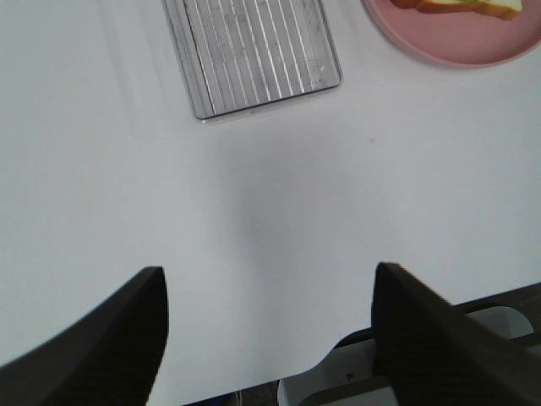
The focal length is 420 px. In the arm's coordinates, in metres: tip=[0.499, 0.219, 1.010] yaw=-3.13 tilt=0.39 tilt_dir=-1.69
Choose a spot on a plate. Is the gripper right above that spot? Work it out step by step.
Plate: at (461, 40)
Spot straight below the gripper: (247, 223)
Offset right in the picture ≈ 0.205 m
Offset up in the picture ≈ 0.183 m
Picture right, in the arm's axes = (cos(yaw), sin(yaw)) = (cos(-3.13), sin(-3.13)) = (-1.000, -0.012)
Picture up, in the arm's axes = (-sin(yaw), cos(yaw)) = (0.012, -1.000)
Move = offset right × picture right + offset up × picture up = 0.205 × (-1.000, -0.012) + 0.183 × (0.012, -1.000) = (-0.203, -0.185) m
Goal = tip + move = (0.499, 0.219) + (-0.203, -0.185) = (0.296, 0.034) m
Length of the move = √((-0.203)² + (-0.185)²) = 0.275 m
Lined up (within 0.02 m)? 0.275 ≥ 0.02, so no
